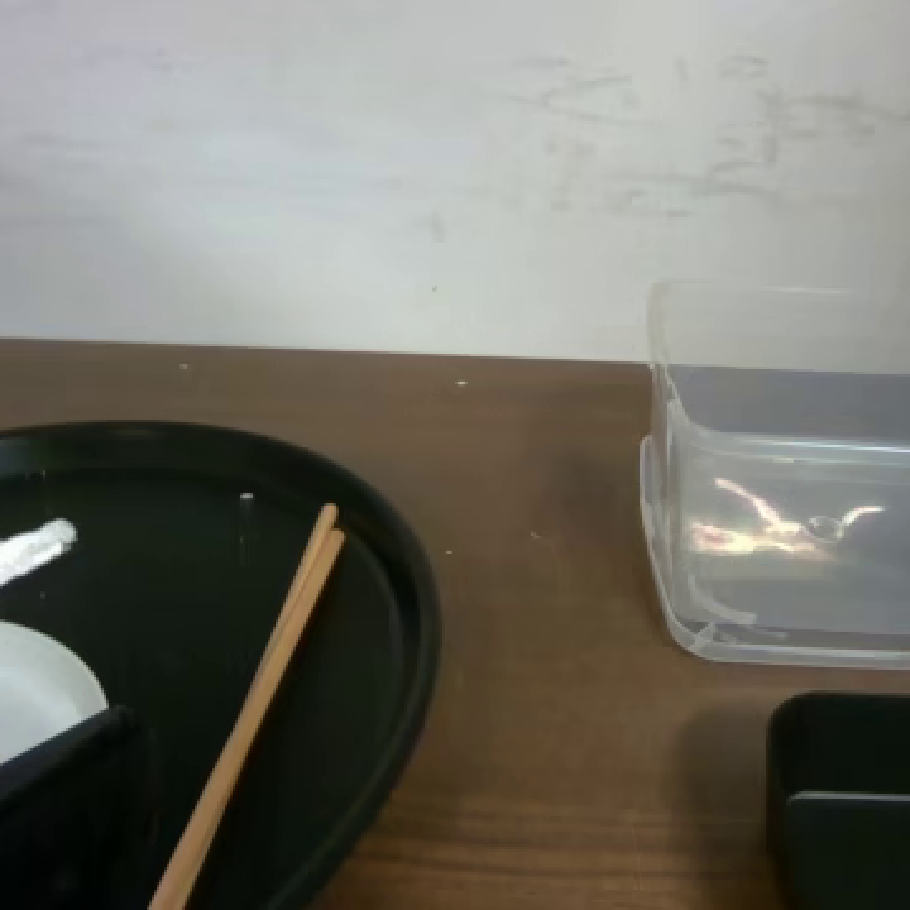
Operator: If the left half of the photo were blacked out, could you still see the chopstick at (266, 673)?
Robot: No
Operator: If a printed copy of the photo were rotated by 180 degrees twice, where would the shallow black tray at (188, 501) be, left or right?
Robot: Left
